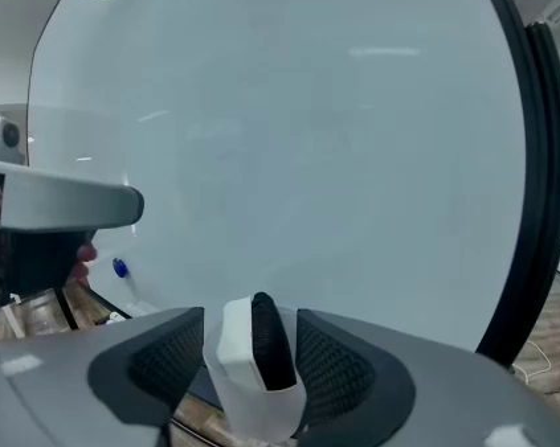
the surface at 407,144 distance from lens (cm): 10
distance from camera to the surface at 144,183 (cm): 18
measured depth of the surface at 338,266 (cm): 14
